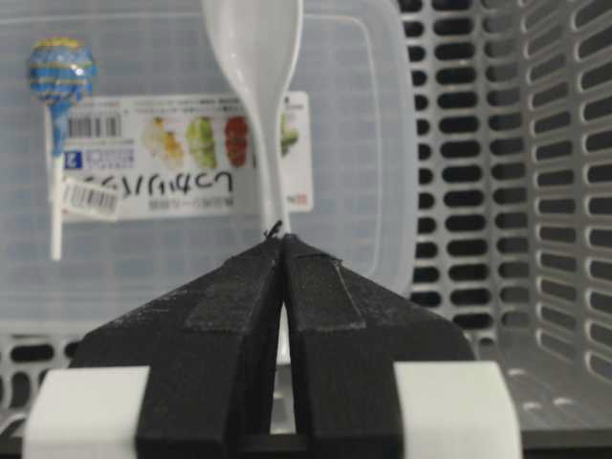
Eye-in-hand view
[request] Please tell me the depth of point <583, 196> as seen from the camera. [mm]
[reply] 300 millimetres
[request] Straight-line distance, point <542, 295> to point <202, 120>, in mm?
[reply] 206 millimetres
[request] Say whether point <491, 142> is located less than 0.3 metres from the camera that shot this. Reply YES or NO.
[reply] NO
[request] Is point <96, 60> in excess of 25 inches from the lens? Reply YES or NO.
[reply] NO
